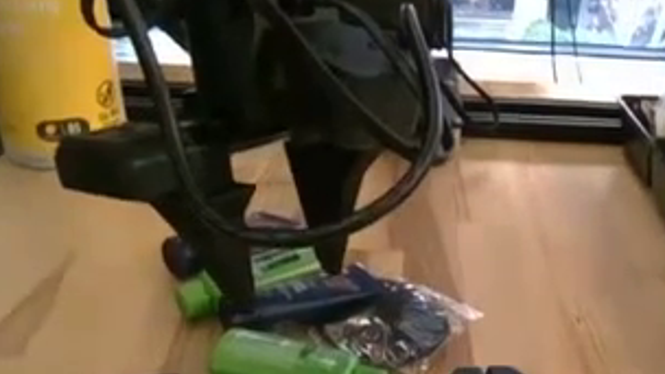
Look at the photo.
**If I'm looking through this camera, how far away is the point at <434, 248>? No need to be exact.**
Measured from the camera, the point at <434, 248> is 21 in away.

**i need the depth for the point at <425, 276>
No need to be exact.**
In this image, the depth of the point at <425, 276> is roughly 20 in.

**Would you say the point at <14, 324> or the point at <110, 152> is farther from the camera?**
Comparing the point at <14, 324> with the point at <110, 152>, the object at greater depth is the point at <14, 324>.

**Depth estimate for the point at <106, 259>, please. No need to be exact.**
In this image, the depth of the point at <106, 259> is roughly 21 in.

